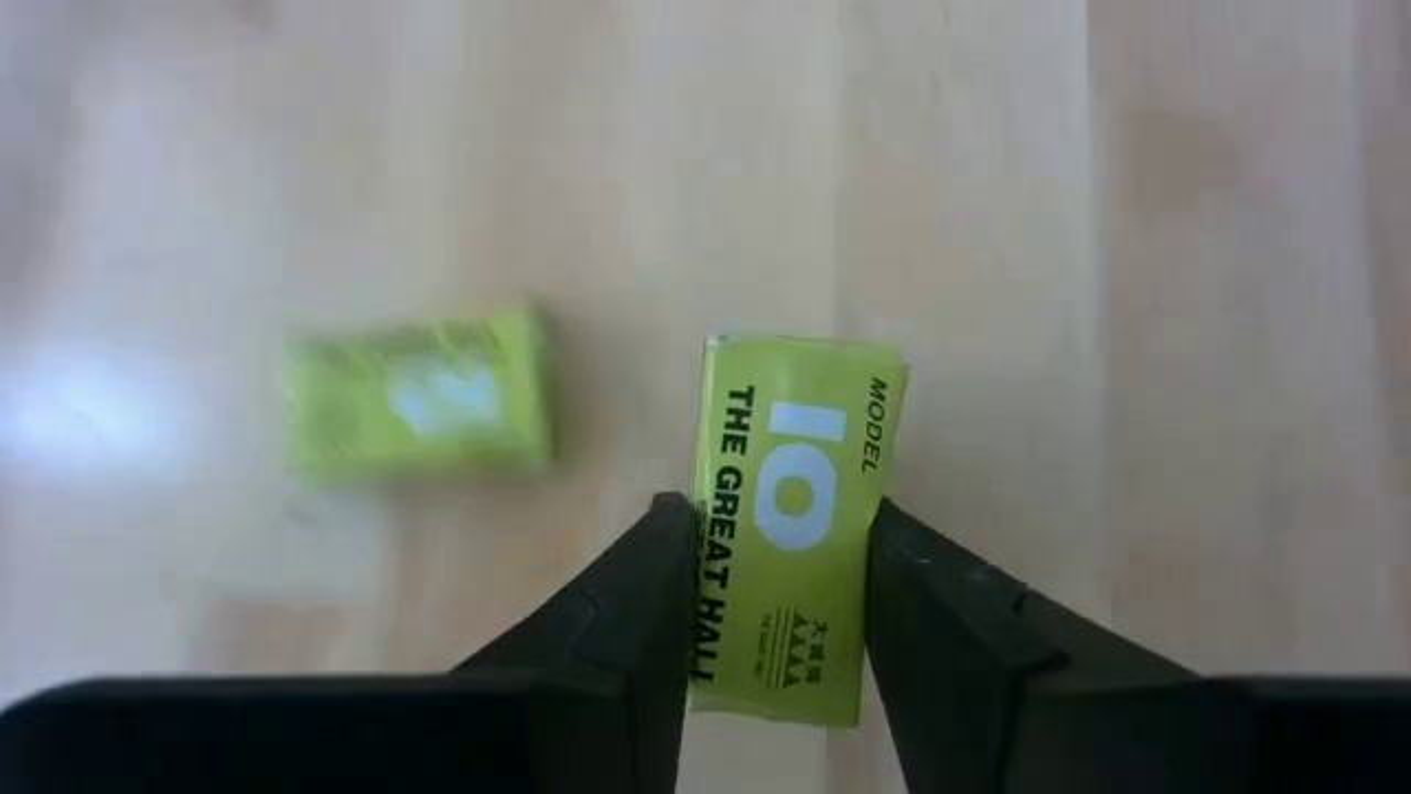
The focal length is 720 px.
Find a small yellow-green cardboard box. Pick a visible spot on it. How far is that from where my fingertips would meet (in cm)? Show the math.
Where the fingertips would meet: at (777, 528), depth ≈ 11.0 cm
Small yellow-green cardboard box: at (419, 398), depth ≈ 13.1 cm
Ahead = object depth - fingertip depth = 13.1 - 11.0 = 2.1 cm
Right of the fingertips ≈ -6.4 cm
Down from the fingertips ≈ -2.0 cm
Straight-line distance = sqrt(ahead^2 + right^2 + down^2) = sqrt(2.1^2 + (-6.4)^2 + (-2.0)^2) = 7.0 cm
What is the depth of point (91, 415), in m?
0.156
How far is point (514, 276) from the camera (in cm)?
14.8
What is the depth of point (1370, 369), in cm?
12.9
